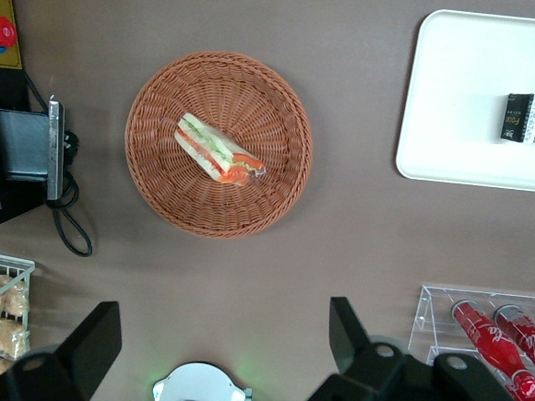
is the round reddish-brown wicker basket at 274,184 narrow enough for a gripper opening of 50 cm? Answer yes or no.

yes

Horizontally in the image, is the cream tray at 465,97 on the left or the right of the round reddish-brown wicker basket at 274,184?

right

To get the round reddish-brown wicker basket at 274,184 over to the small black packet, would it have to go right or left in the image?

right

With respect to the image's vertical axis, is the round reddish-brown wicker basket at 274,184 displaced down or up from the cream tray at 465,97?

down

